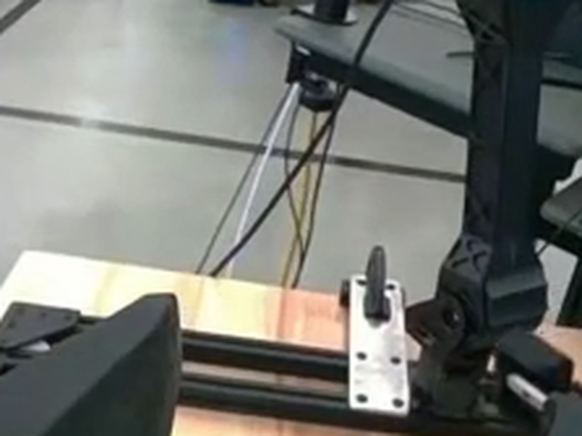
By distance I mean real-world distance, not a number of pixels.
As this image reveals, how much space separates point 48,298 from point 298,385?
0.798 ft

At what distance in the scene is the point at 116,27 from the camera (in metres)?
3.771

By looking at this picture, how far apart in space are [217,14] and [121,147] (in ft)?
4.845

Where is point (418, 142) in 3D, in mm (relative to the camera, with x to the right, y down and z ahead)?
(477, -283, 3114)

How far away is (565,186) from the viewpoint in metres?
0.965

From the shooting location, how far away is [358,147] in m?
3.001

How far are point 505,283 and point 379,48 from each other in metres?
0.547

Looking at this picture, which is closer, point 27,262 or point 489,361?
point 489,361

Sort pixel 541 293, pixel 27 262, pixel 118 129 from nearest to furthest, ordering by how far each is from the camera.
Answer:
1. pixel 541 293
2. pixel 27 262
3. pixel 118 129

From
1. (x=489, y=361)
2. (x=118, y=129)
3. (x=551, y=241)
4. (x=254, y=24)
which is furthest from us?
(x=254, y=24)

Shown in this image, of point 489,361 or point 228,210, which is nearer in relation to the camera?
point 489,361

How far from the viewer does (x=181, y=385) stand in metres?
0.698

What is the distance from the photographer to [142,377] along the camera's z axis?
0.306ft

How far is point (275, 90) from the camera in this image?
3.422 meters

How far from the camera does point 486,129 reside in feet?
1.971

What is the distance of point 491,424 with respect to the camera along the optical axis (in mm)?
694

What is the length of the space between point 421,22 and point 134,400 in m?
1.166

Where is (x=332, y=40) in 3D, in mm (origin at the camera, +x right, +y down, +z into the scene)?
(56, -236, 1112)

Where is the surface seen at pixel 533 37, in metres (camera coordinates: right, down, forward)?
(0.166, -0.123, 0.565)

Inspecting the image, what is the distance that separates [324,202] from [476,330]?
2.032m

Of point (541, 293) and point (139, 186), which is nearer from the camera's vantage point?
point (541, 293)

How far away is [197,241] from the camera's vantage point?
2.433 metres

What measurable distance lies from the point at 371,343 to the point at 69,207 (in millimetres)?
1880
